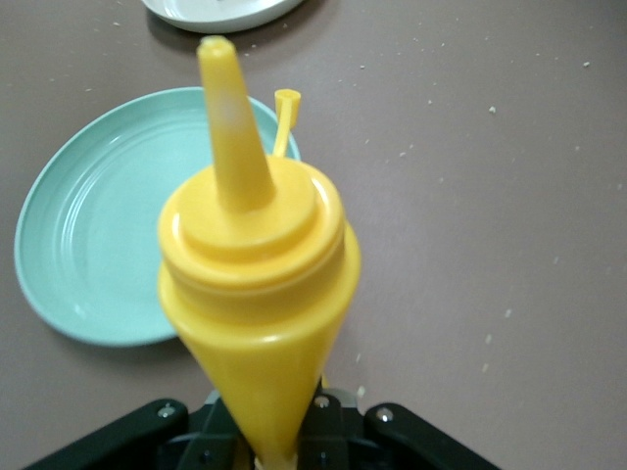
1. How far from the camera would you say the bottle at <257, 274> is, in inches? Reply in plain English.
Close to 2.9 inches.
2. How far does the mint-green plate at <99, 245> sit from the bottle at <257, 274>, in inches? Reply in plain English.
approx 9.5 inches
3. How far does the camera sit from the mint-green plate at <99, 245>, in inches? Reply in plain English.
That's 10.6 inches.
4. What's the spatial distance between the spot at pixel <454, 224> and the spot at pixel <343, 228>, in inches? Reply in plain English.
Roughly 7.1 inches.
